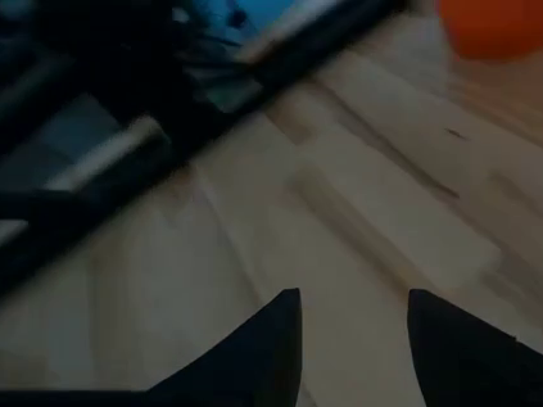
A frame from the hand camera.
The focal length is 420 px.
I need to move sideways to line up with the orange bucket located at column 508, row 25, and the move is 0.128 meters right.
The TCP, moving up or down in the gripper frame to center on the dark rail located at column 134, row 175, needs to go 0.040 meters down.
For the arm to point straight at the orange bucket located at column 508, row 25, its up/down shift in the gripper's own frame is 0.093 meters up.
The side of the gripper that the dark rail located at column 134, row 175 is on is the left.
